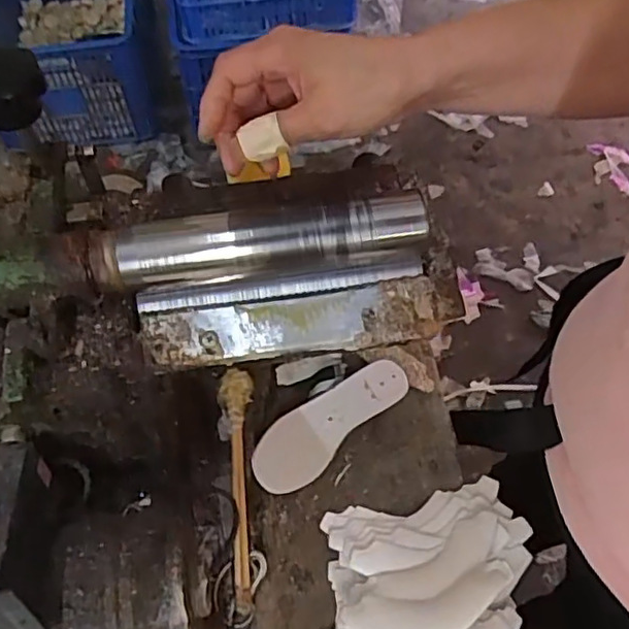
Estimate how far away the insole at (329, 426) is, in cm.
53.3
